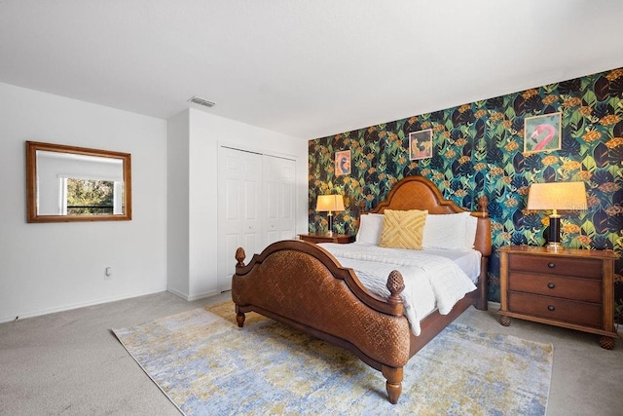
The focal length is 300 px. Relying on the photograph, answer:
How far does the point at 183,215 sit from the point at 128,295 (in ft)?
3.98

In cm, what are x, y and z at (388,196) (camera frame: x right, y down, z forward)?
(105, -16, 404)

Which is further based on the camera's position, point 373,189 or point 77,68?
point 373,189

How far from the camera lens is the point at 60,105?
3260 millimetres

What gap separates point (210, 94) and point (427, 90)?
7.49 feet

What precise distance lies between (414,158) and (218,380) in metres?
3.30

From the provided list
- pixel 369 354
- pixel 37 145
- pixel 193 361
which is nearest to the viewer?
pixel 369 354

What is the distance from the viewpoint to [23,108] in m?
3.04

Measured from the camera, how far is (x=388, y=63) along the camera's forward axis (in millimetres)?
2523

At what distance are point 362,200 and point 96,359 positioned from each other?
3.48m

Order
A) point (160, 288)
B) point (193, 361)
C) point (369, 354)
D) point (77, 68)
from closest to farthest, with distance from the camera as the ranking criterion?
point (369, 354) → point (193, 361) → point (77, 68) → point (160, 288)

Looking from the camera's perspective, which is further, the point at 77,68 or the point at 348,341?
the point at 77,68

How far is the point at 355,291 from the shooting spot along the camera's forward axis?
189cm

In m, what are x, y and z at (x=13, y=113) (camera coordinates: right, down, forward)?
(-3.00, -0.95, 2.98)

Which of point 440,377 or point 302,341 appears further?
point 302,341

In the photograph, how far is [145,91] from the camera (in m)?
3.09

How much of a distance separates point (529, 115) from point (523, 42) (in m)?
1.14

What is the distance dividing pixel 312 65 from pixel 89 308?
11.5 feet

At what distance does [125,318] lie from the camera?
3.03 meters

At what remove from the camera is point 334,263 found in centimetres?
203

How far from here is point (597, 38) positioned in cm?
216

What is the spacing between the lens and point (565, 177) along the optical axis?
113 inches

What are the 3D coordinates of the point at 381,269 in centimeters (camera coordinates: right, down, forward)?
(53, 47, 226)
